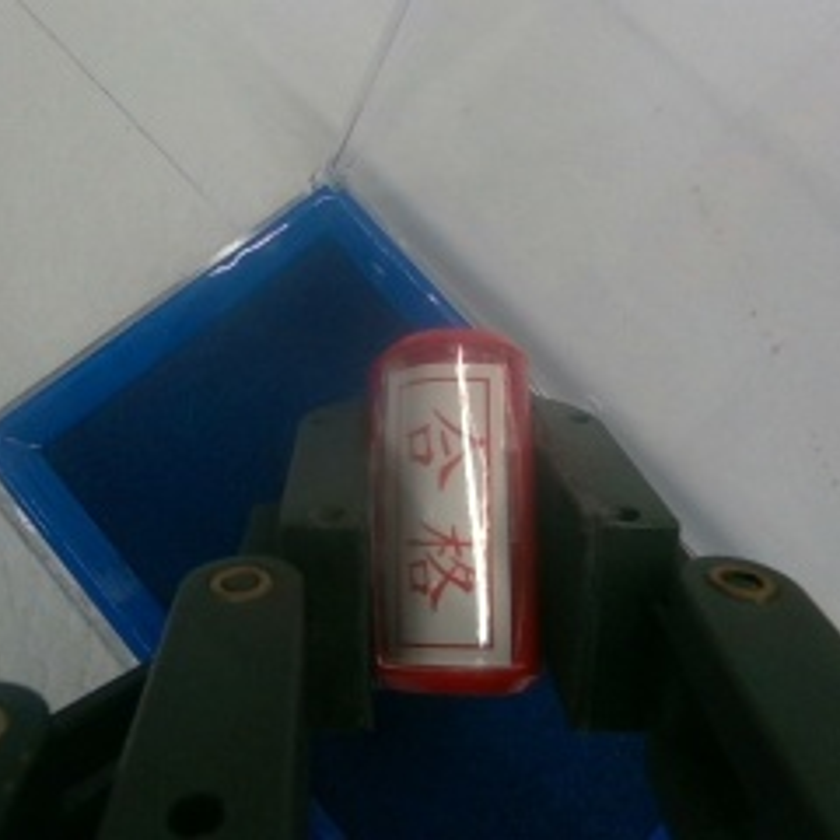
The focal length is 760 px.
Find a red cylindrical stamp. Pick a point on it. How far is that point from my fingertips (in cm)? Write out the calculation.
Where the fingertips would meet: pixel (436, 463), depth ≈ 11.2 cm
Red cylindrical stamp: pixel (453, 404), depth ≈ 9.0 cm
Forward = object depth − fingertip depth = 9.0 − 11.2 = -2.2 cm
Right of the fingertips ≈ 0.0 cm
Down from the fingertips ≈ -0.8 cm
Straight-line distance = √(forward² + right² + down²) = √((-2.2)² + 0.0² + (-0.8)²) = 2.3 cm
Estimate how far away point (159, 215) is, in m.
0.163
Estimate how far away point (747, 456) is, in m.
0.159
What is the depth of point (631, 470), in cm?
8.5
